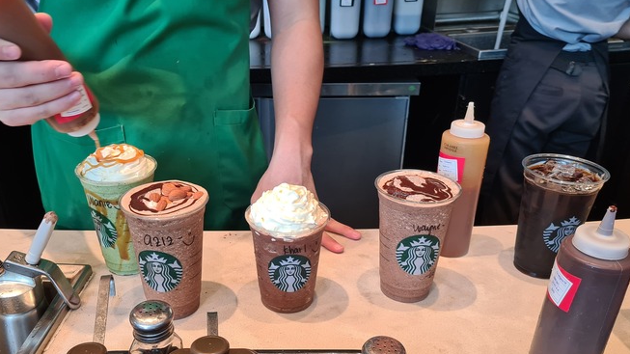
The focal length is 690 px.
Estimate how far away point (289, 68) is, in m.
1.053
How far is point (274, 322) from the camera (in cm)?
78.9
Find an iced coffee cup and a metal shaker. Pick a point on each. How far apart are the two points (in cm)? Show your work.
Iced coffee cup: pixel (168, 240), depth: about 75.1 cm
Metal shaker: pixel (13, 308), depth: about 79.1 cm
Difference across the image: about 20.2 cm
Depth difference = 79.1 - 75.1 = 4.0 cm
Straight-line distance = sqrt(difference across the image^2 + depth difference^2) = sqrt(20.2^2 + 4.0^2) = 20.6 cm
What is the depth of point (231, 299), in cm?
82.7
